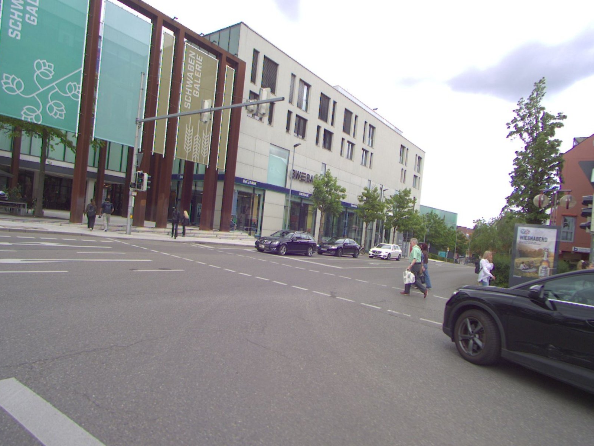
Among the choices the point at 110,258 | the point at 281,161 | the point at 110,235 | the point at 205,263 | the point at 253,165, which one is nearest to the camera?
the point at 110,258

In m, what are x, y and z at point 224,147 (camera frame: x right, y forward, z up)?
(-5.45, 27.62, 5.42)

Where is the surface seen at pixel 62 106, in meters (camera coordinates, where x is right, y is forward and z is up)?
(-12.03, 18.87, 5.74)

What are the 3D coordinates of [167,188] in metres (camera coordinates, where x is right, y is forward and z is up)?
(-8.41, 23.84, 2.16)

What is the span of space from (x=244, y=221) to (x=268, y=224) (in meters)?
2.51

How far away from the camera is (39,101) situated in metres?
18.0

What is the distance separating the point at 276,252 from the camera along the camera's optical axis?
2028 cm

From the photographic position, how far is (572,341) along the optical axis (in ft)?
13.2

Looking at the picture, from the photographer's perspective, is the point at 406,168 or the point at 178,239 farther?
the point at 406,168

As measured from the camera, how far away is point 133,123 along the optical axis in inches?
862

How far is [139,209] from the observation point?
22.6 metres

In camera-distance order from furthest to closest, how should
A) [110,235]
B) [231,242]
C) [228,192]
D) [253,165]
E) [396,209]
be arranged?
[396,209] > [253,165] > [228,192] > [231,242] > [110,235]

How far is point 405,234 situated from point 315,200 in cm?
2584

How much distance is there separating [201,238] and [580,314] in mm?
21958

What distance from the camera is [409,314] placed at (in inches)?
323

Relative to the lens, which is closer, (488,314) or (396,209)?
(488,314)

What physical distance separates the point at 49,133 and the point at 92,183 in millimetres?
10907

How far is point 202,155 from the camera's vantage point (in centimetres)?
2600

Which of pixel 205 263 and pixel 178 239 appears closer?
pixel 205 263

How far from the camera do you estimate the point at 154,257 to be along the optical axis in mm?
12317

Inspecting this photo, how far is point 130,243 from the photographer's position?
1553cm

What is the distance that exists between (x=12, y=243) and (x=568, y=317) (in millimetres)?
13577

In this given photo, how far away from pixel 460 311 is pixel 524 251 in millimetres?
9587
